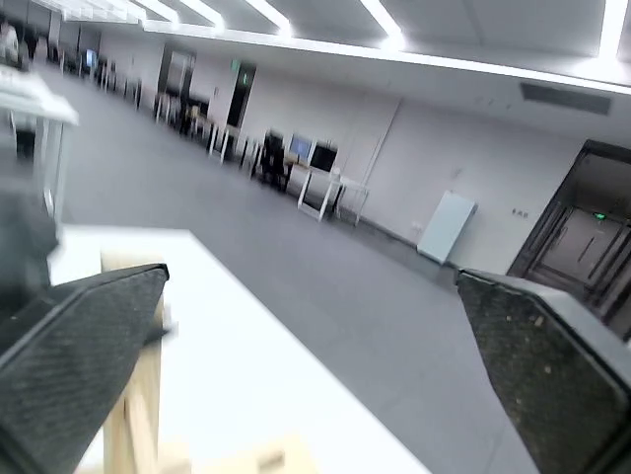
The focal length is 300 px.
Tell me the distance between the spot at pixel 549,406 and the spot at pixel 261,404. I need it in centimeters.
Answer: 41.2 centimeters
How far would I have to move to get from the spot at pixel 86,435 to the spot at pixel 523,407 in a straight line (centimeters)?
Answer: 11.1 centimeters
What's the range from the camera to the spot at pixel 549,406 (centimeters)?
Answer: 6.9 centimeters
Could you check which is nearer to the camera, the spot at pixel 192,354 or the spot at pixel 523,407?
Answer: the spot at pixel 523,407
how far the spot at pixel 540,370 from the spot at pixel 192,354
I need it in centimeters.
Answer: 47.7 centimeters
